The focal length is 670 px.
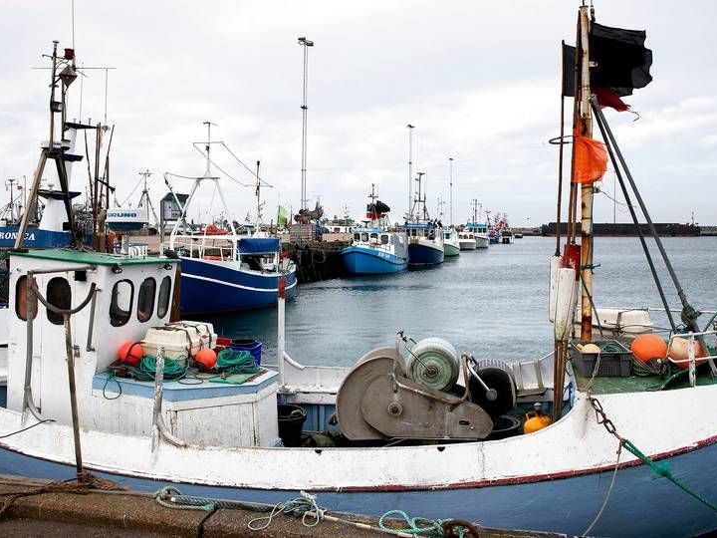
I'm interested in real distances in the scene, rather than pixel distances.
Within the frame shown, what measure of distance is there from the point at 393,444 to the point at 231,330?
18.8m

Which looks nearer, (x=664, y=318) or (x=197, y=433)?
(x=197, y=433)

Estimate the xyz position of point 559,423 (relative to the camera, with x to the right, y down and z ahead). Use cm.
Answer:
(168, 129, 556)

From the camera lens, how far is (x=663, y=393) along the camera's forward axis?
5501mm

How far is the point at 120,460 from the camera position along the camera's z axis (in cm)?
617

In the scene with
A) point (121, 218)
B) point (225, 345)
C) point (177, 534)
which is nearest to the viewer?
point (177, 534)

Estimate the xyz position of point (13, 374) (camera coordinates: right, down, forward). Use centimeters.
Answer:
(-362, 110, 717)

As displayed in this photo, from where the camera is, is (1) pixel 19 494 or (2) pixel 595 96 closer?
(1) pixel 19 494

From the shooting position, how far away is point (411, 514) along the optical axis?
5.61 metres

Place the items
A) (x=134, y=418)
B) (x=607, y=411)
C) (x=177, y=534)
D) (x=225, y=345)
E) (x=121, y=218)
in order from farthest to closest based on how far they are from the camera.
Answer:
(x=121, y=218) → (x=225, y=345) → (x=134, y=418) → (x=607, y=411) → (x=177, y=534)

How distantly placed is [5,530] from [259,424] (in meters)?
2.62

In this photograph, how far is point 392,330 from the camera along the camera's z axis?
25222 mm

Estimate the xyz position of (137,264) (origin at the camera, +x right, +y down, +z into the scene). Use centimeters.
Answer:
(-228, -5, 702)

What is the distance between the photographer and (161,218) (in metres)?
27.6

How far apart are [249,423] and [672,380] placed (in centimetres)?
396

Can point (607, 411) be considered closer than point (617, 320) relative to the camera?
Yes

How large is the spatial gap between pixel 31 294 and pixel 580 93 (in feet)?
18.5

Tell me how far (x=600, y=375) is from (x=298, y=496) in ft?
9.76

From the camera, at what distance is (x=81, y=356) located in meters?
6.71

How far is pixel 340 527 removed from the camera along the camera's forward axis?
427cm

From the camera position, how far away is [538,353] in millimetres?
19252

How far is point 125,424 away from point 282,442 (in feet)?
5.11

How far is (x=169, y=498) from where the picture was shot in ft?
15.0
